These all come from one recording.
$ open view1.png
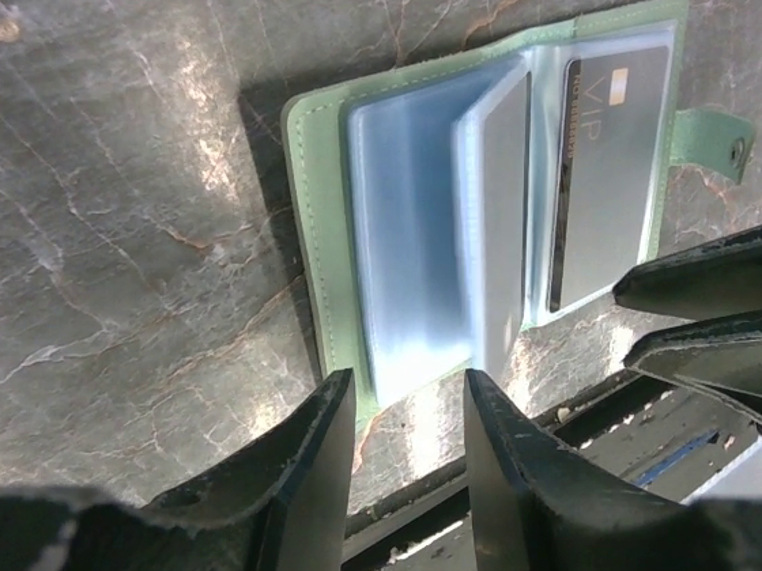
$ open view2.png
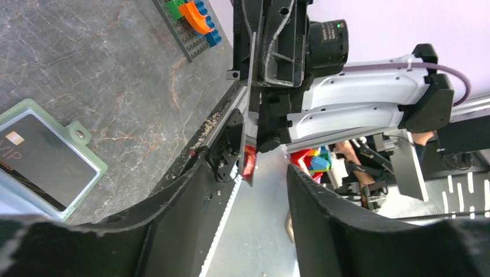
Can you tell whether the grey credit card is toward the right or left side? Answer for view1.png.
right
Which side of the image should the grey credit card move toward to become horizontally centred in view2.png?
right
